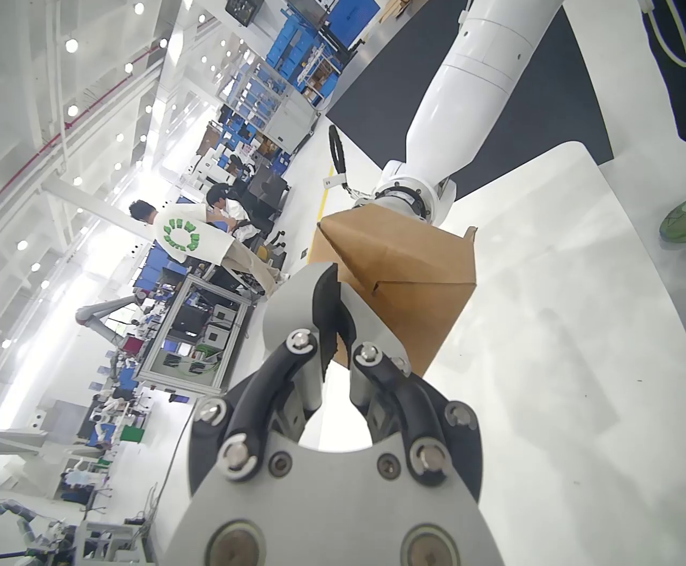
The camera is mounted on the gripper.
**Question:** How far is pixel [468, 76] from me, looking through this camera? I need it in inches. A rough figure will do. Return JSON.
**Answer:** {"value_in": 10}

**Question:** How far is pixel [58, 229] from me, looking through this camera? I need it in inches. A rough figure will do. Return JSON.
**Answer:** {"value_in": 225}

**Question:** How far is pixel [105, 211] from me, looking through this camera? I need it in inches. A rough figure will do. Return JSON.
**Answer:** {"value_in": 224}

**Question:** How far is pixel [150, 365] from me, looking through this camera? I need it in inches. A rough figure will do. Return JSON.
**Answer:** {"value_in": 98}

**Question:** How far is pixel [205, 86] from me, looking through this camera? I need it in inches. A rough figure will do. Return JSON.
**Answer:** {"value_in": 249}

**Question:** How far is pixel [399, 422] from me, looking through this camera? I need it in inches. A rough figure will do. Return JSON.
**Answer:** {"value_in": 3}

